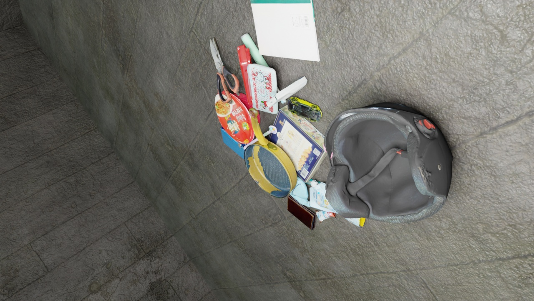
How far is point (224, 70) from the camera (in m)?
1.190
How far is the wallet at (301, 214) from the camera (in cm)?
134.4
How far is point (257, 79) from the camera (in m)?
1.054
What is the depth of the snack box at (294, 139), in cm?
114.4
